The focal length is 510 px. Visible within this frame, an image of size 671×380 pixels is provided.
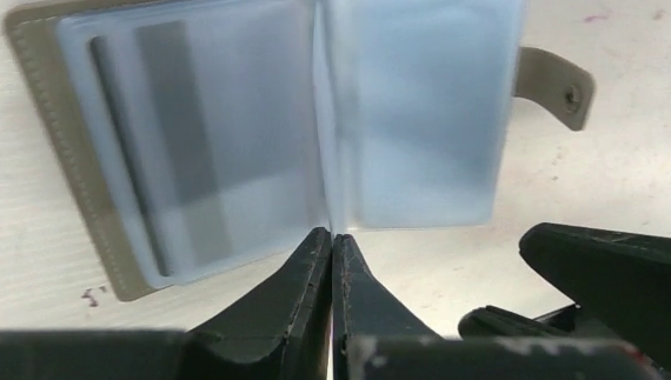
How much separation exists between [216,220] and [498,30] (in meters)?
0.113

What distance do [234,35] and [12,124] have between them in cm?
6.7

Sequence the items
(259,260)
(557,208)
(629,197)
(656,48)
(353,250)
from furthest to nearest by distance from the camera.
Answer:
(629,197)
(557,208)
(656,48)
(259,260)
(353,250)

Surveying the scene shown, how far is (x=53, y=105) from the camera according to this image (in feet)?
0.481

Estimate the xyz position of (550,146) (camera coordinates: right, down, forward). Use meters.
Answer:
(0.106, -0.021, 0.246)

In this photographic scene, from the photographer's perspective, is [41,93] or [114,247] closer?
[41,93]

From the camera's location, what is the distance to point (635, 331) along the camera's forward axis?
5.42 inches

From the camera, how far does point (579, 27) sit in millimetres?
214

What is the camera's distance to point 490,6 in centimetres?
15.7

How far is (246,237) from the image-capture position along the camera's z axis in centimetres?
18.6

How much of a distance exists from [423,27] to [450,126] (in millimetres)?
37

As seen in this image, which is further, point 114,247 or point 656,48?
point 656,48

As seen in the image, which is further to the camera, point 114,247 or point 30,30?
point 114,247

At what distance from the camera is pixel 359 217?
0.655ft

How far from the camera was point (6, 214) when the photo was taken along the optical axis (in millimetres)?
157

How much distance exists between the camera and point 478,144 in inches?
7.18

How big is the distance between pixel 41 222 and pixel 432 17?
0.458ft

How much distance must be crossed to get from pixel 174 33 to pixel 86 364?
0.408 feet

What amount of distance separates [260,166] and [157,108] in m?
0.039

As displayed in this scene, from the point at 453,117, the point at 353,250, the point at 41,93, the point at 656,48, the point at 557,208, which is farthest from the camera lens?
the point at 557,208

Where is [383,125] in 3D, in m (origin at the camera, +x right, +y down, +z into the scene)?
(0.017, -0.023, 0.178)

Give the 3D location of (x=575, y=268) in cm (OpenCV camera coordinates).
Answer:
(6.7, 2.2, 14.0)

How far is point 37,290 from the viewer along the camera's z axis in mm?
174
